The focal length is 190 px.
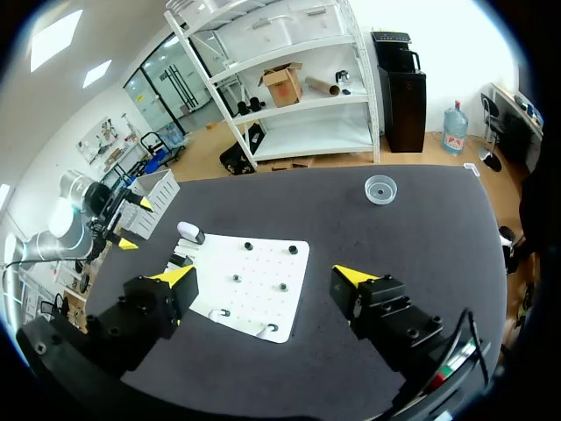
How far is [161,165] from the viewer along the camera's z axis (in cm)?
313.7

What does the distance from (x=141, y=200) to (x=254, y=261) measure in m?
0.282

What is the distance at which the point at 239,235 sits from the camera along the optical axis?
353 mm

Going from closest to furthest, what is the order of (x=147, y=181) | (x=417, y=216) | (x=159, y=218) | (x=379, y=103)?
(x=417, y=216) < (x=159, y=218) < (x=147, y=181) < (x=379, y=103)

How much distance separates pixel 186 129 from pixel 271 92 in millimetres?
3653

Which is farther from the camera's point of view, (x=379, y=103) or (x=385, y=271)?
(x=379, y=103)

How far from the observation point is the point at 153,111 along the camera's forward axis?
3594mm

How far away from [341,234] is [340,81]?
4.441 ft

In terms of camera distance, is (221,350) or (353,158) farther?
(353,158)

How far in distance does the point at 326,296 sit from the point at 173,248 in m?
0.361

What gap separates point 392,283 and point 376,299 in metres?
0.012

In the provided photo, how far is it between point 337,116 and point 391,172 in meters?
1.624

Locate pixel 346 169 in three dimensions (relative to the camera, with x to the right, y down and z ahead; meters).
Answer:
(0.161, -0.074, 0.362)

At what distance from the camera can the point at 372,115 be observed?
40.88 inches

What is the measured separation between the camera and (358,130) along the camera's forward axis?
4.727 ft

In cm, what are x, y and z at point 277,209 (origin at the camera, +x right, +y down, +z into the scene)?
(1.5, 0.8, 36.3)

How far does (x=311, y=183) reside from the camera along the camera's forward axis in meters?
0.374

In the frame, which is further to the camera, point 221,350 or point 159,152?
point 159,152

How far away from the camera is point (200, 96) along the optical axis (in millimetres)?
3245

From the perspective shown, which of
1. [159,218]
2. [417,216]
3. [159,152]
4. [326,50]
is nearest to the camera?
[417,216]

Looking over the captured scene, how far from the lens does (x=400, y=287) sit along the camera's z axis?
0.200 ft

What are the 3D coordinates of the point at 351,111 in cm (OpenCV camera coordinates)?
(80.3, -92.1, 154.5)

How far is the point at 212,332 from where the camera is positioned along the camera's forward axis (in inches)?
9.29
